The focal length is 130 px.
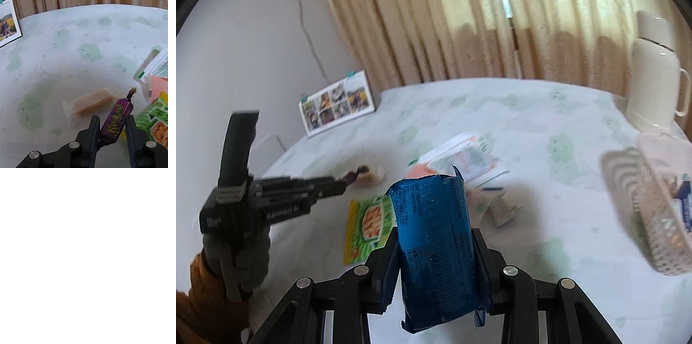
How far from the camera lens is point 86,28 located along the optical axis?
1.151ft

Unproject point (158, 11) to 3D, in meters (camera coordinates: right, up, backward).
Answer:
(0.260, 0.273, -0.382)

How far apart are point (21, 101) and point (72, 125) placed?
0.342 ft

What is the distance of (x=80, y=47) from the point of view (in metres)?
0.290

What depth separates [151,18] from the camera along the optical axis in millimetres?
378

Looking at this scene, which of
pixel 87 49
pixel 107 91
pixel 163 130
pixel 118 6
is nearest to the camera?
pixel 163 130

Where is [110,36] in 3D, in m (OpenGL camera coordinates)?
(0.061, 0.117, -0.309)

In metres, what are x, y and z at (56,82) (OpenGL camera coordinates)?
(-0.047, 0.002, -0.227)

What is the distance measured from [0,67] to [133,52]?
31.9 centimetres

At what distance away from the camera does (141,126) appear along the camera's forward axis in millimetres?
139

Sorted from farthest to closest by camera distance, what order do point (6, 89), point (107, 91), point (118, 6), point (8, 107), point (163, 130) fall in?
point (118, 6) > point (6, 89) > point (8, 107) > point (107, 91) > point (163, 130)

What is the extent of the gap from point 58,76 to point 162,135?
0.188 meters

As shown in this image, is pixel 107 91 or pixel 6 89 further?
pixel 6 89

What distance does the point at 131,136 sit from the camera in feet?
0.287

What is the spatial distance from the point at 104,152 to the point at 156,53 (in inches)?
8.85

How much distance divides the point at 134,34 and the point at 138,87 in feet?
0.578

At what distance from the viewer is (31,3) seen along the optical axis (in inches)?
29.94

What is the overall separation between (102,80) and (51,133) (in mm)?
114

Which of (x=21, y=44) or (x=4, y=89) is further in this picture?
(x=21, y=44)

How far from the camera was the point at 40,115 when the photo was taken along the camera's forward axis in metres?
0.187

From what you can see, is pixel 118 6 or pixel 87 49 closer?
pixel 87 49

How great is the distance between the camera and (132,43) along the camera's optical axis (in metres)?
0.279

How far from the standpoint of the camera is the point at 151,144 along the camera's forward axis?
7.1 cm
